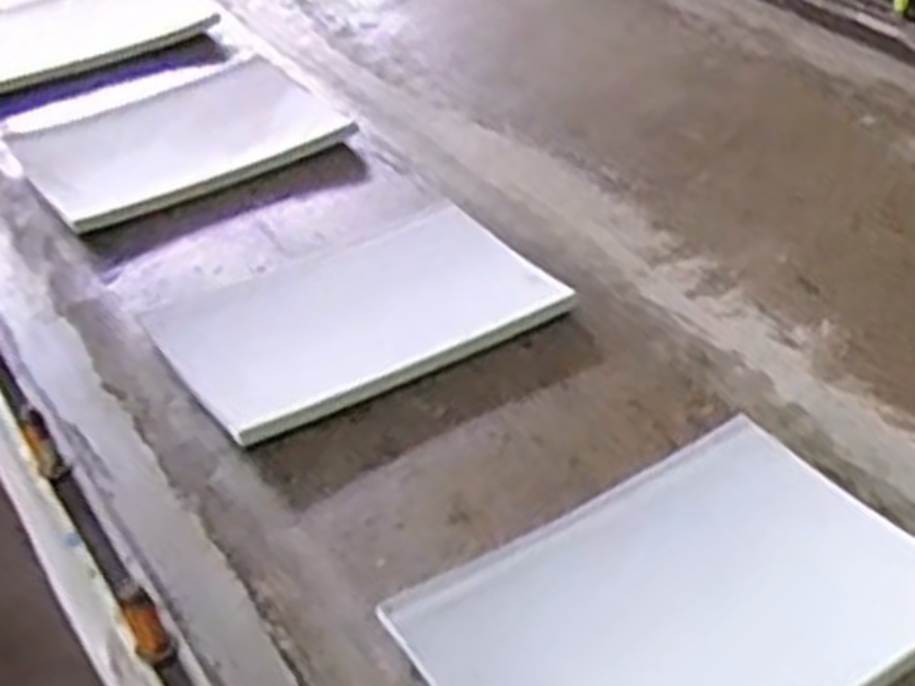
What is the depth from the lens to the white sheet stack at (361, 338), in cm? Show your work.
Edge pixels: (184, 385), (526, 259)
Actual size parallel to the image plane ≈ 27.3 cm
Size in the image = √((526 − 184)² + (385 − 259)²) = 364 px
Focal length ≈ 1230 px
Depth = focal length × actual size ÷ size in the image = 1230 × 27.3 ÷ 364 = 92.2 cm
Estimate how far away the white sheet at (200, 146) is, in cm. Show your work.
Edge pixels: (38, 192), (323, 97)
Actual size parallel to the image plane ≈ 28.4 cm
Size in the image = √((323 − 38)² + (192 − 97)²) = 300 px
Depth = focal length × actual size ÷ size in the image = 1230 × 28.4 ÷ 300 = 116.4 cm
